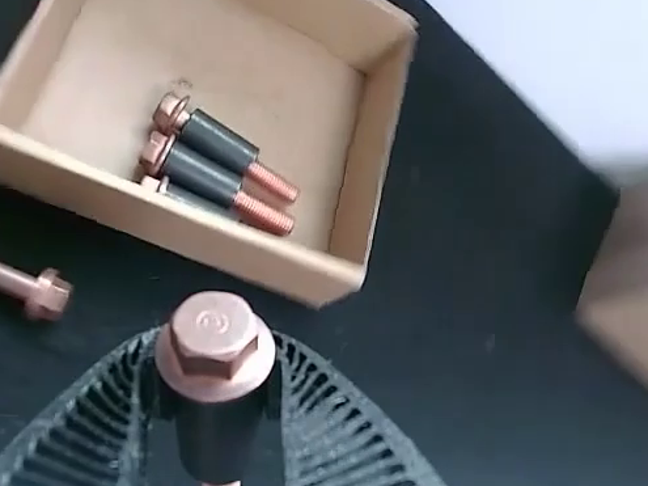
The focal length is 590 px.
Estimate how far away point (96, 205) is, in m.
0.236
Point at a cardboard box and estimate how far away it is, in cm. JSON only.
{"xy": [279, 46], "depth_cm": 32.0}
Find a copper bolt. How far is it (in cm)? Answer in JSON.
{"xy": [43, 292], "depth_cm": 22.1}
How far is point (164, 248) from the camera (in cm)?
25.9
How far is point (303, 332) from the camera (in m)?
0.271
